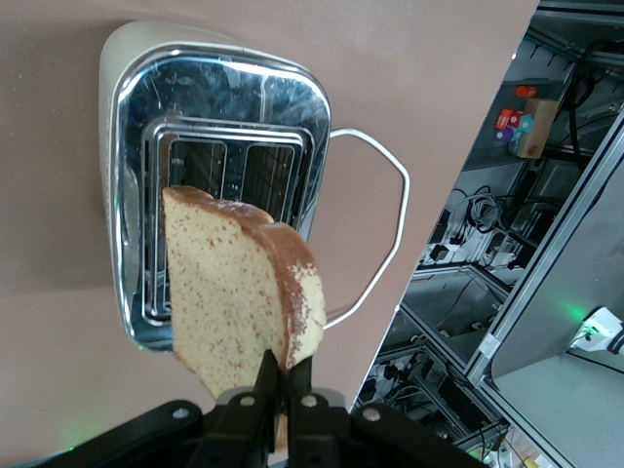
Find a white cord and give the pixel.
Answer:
[402, 216]

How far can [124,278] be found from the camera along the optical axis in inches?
10.79

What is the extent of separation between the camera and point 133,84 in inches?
8.28

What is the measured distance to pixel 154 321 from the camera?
0.301 m

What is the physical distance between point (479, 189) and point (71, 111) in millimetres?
1857

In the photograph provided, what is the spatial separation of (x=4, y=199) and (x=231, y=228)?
33.5cm

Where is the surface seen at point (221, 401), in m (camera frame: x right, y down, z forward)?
(-0.029, 0.053, 0.119)

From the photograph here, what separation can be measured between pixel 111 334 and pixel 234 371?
40.1 centimetres

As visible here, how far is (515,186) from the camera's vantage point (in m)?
2.023

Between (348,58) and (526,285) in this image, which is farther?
(526,285)

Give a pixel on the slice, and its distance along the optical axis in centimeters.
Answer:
(230, 303), 17.0 centimeters

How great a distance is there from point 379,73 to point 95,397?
1.975 feet

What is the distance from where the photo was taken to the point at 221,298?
0.175 meters

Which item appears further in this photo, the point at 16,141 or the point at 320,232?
the point at 320,232

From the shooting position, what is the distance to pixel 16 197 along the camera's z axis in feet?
1.204

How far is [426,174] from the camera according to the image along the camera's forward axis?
2.092 ft

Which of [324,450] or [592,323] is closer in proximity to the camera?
[324,450]

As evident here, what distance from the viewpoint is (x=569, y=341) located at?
1.634 meters

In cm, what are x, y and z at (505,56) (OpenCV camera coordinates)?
(30.0, -28.2, 58.6)
